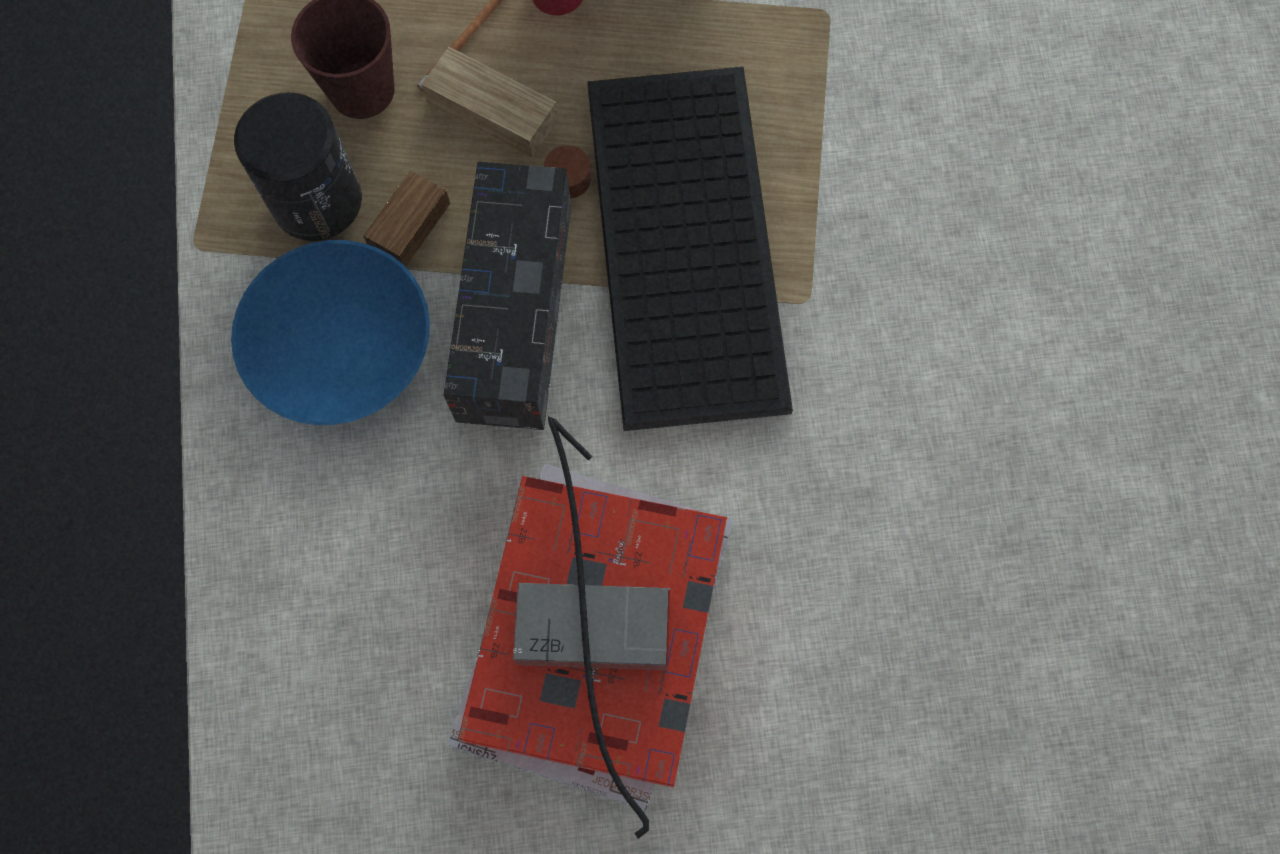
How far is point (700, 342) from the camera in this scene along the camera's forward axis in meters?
1.063

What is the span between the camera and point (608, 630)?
0.938 m

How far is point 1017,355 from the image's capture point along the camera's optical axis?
107.3 centimetres

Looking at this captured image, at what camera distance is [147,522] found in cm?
186.6

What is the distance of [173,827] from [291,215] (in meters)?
1.013

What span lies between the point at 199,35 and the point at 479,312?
0.386m

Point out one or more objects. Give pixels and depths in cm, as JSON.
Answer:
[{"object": "box", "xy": [612, 626], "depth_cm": 93.8}]

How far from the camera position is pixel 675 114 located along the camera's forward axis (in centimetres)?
111.9

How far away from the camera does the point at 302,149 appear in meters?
1.008

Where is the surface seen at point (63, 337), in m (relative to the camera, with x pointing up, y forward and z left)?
(0.127, 1.948, 0.817)

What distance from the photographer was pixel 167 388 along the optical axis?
1.923 metres

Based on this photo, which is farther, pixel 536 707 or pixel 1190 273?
pixel 1190 273

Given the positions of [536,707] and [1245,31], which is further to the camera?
[1245,31]

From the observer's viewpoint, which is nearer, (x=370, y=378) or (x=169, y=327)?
(x=370, y=378)

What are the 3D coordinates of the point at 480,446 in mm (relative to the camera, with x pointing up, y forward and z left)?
(-15, 1055, 122)

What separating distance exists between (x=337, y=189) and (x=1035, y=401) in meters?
0.561

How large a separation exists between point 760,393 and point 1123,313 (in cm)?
29.8

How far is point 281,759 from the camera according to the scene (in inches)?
38.83
